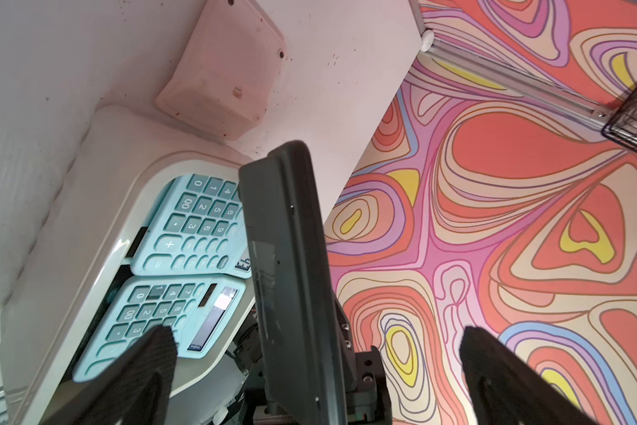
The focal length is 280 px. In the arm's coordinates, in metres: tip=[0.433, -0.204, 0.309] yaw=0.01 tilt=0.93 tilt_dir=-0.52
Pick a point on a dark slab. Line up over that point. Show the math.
Dark slab: at (290, 264)
Where the gripper would land: (49, 57)
Error right in the image: about 0.012 m
Error up in the image: about -0.012 m
Image right, in the arm's axes = (cos(yaw), sin(yaw)) = (cos(0.01), sin(0.01)) = (1.000, 0.010)
Image up, in the arm's axes = (-sin(yaw), cos(yaw)) = (-0.010, 1.000)
Move = error right * image right + error up * image up = 0.012 * (1.000, 0.010) + (-0.012) * (-0.010, 1.000) = (0.012, -0.012) m
New position = tip + move = (0.433, -0.204) + (0.012, -0.012) = (0.445, -0.216) m
Distance to move = sqrt(0.012^2 + (-0.012)^2) = 0.017 m
Lined up to begin with (within 0.02 m)? 0.017 < 0.02, so yes
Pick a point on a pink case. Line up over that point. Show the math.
Pink case: at (221, 59)
Where the gripper would land: (49, 57)
Error right in the image: about 0.125 m
Error up in the image: about -0.041 m
Image right, in the arm's axes = (cos(yaw), sin(yaw)) = (cos(0.01), sin(0.01)) = (1.000, 0.010)
Image up, in the arm's axes = (-sin(yaw), cos(yaw)) = (-0.010, 1.000)
Move = error right * image right + error up * image up = 0.125 * (1.000, 0.010) + (-0.041) * (-0.010, 1.000) = (0.125, -0.040) m
New position = tip + move = (0.433, -0.204) + (0.125, -0.040) = (0.558, -0.244) m
Distance to move = sqrt(0.125^2 + (-0.040)^2) = 0.131 m
Lined up to begin with (within 0.02 m)? 0.131 >= 0.02, so no
